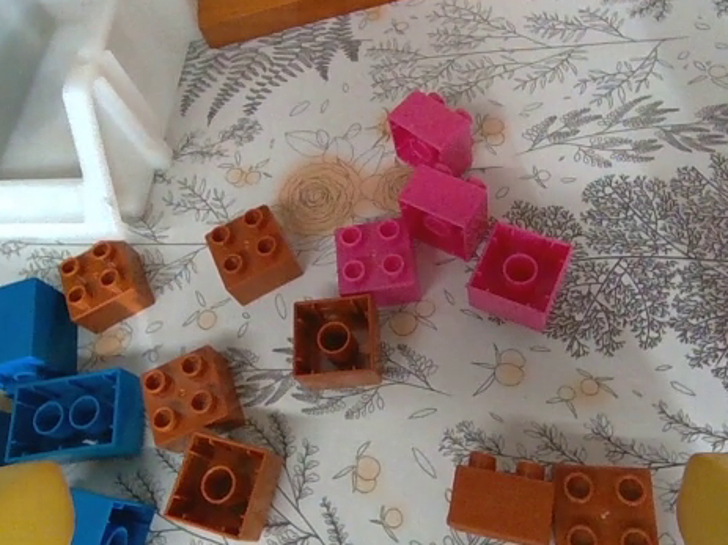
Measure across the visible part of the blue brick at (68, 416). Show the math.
Real size ≈ 5.4 cm
Opposite edges: (10, 421), (143, 411)
Apparent size = sqrt((143 - 10)^2 + (421 - 411)^2) = 133 px
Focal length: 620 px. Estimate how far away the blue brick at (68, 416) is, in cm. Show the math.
Depth = focal length * real size / apparent size = 620 * 5.4 / 133 = 25.2 cm
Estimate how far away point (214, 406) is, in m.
0.237
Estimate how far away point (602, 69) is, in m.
0.298
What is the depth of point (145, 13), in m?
0.297
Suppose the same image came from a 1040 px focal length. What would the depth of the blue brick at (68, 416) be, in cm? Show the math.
Depth = focal length * real size / apparent size = 1040 * 5.4 / 133 = 42.2 cm
